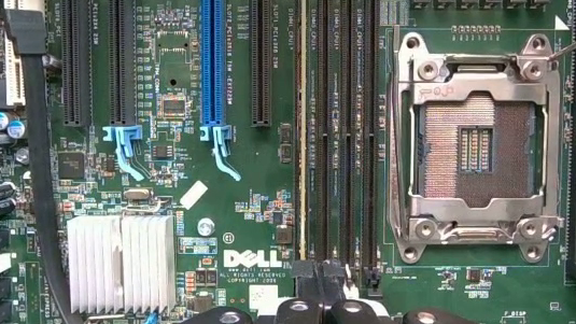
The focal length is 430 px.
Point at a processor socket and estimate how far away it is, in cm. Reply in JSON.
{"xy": [473, 170], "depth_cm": 19.1}
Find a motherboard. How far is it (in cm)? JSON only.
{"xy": [298, 70], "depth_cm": 18.9}
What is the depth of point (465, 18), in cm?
19.1
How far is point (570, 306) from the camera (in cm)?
19.7
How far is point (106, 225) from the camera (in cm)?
18.7
